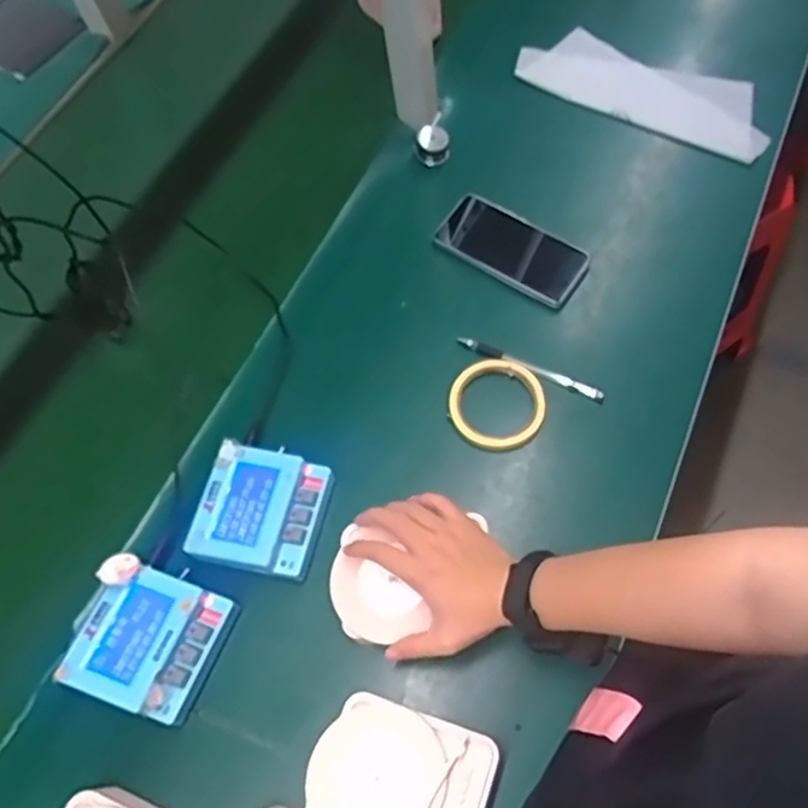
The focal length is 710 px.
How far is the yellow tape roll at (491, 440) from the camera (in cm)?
70.7
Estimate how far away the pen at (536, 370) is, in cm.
72.5
